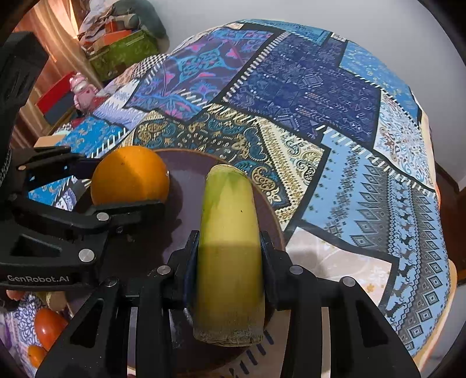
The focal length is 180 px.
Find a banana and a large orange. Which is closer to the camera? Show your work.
Banana: pixel (229, 311), depth: about 7.0 cm
Large orange: pixel (131, 174), depth: about 10.6 cm
Compare the depths: 7.0 < 10.6
Answer: banana
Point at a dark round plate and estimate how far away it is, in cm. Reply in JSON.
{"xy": [133, 255], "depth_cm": 12.8}
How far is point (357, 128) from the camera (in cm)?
17.5
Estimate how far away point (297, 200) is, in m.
0.146
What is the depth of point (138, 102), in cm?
26.5
